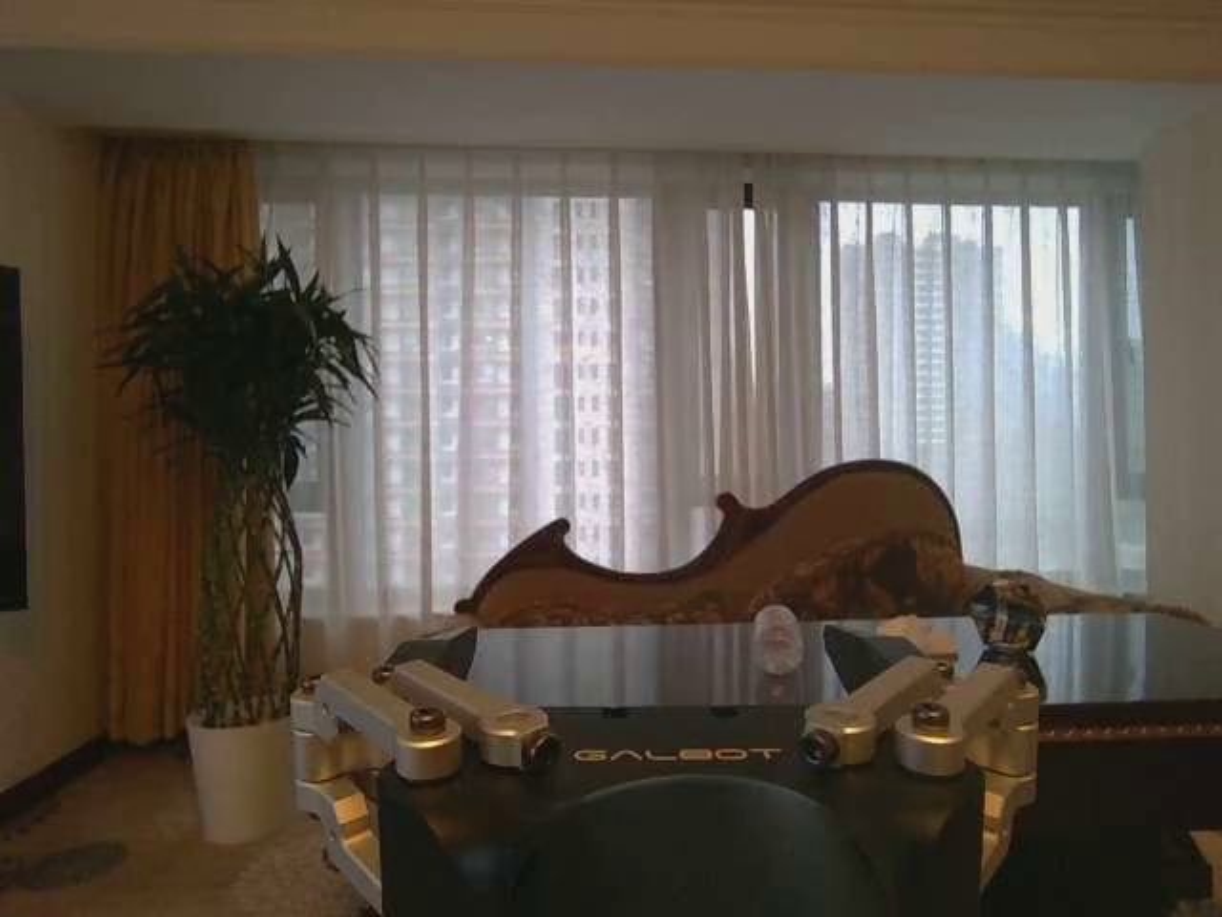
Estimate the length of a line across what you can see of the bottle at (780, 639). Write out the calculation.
Real span ≈ 6.3 cm
Edge pixels: (753, 639), (802, 639)
Span in the image = 802 − 753 = 49 px
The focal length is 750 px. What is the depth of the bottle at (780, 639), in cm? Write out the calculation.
Distance = focal length × real span ÷ span in the image = 750 × 6.3 ÷ 49 = 96.4 cm
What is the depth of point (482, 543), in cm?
303.0
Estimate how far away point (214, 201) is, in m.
2.788
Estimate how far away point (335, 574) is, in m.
3.002
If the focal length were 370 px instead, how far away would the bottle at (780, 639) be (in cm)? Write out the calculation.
Distance = focal length × real span ÷ span in the image = 370 × 6.3 ÷ 49 = 47.6 cm
